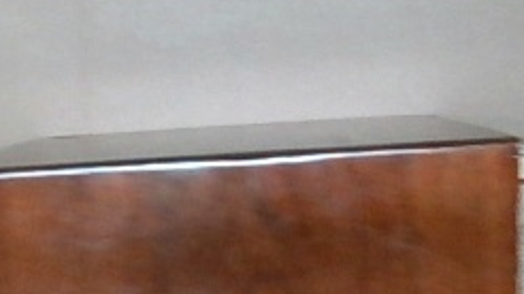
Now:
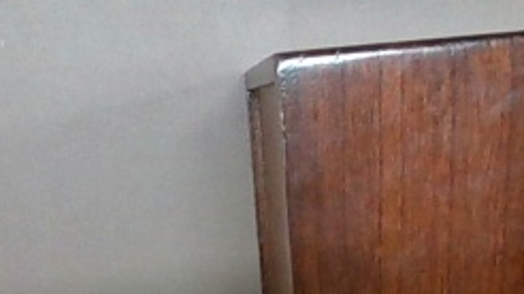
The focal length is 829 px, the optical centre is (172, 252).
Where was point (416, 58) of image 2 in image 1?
[37, 183]
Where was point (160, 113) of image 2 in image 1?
out of view
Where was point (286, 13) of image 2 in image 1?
[80, 82]
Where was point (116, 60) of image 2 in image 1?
out of view
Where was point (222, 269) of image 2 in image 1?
out of view
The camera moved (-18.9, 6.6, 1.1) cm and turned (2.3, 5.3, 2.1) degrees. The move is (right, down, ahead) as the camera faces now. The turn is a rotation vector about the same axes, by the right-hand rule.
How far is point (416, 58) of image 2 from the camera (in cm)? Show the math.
Same point in image 1: (37, 183)
Lens distortion: small
With the camera's turn undone = (37, 183) rotated by (-2.3, -5.3, -2.1) degrees = (-45, 222)
Disparity in x = -45 − 416 = -461 px
Pixels from centre = -45 − 172 = -217 px
Depth = (focal length × move right − pixels from centre × move ahead) ÷ disparity = (829 × (-18.9) − (-217) × 1.1) ÷ (-461) = (-15668.1 − (-238.7)) ÷ (-461) = -15429.4 ÷ (-461) = 33.5 cm
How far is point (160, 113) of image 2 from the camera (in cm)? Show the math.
Same point in image 1: out of view, so can't triangulate
Depth ≈ 54.5 cm
